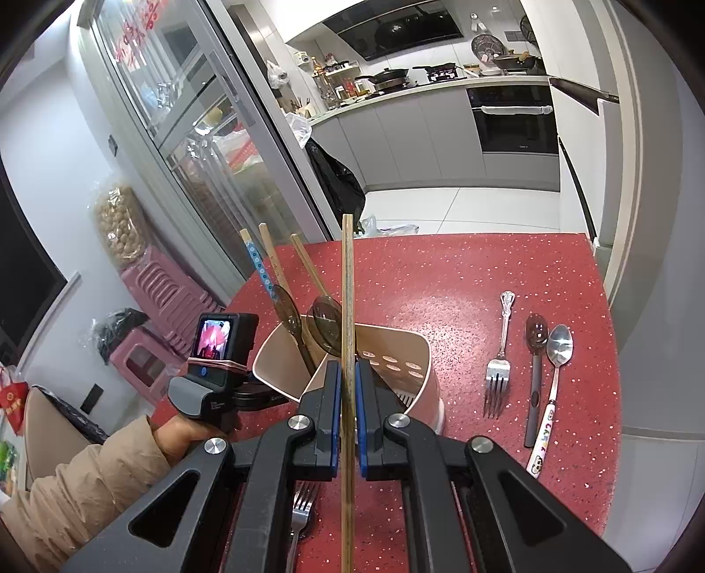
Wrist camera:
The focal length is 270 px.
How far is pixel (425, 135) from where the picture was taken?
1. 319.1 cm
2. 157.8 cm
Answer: 2. 157.8 cm
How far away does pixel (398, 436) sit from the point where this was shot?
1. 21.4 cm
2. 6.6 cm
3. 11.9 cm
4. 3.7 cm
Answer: 2. 6.6 cm
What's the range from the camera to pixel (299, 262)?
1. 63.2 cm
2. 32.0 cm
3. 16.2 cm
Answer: 1. 63.2 cm
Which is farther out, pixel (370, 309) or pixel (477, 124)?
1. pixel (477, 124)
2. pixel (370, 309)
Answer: 1. pixel (477, 124)
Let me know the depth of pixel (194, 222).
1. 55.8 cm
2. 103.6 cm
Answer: 2. 103.6 cm
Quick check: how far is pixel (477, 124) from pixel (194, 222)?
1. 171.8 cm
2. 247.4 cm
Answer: 1. 171.8 cm
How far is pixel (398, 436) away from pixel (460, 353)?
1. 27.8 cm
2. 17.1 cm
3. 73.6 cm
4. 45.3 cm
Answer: 1. 27.8 cm
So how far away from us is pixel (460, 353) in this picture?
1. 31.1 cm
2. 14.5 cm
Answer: 1. 31.1 cm
